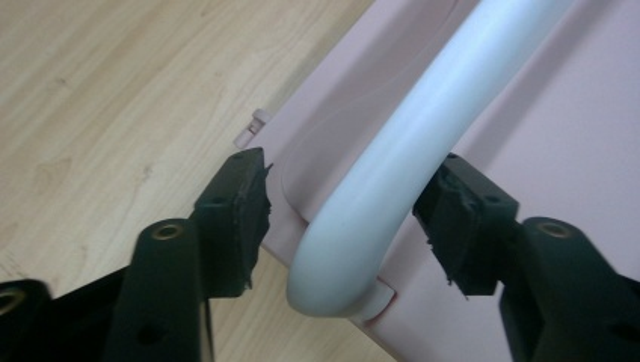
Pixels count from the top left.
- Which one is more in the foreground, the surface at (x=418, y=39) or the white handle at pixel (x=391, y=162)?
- The white handle at pixel (x=391, y=162)
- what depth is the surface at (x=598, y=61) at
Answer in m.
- 0.186 metres
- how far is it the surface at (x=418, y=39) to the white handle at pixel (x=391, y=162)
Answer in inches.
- 4.9 inches
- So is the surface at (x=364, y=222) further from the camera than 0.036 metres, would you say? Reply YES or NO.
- YES
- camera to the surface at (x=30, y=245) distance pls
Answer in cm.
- 27.0 centimetres
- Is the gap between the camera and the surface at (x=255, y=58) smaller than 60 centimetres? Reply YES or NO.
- YES
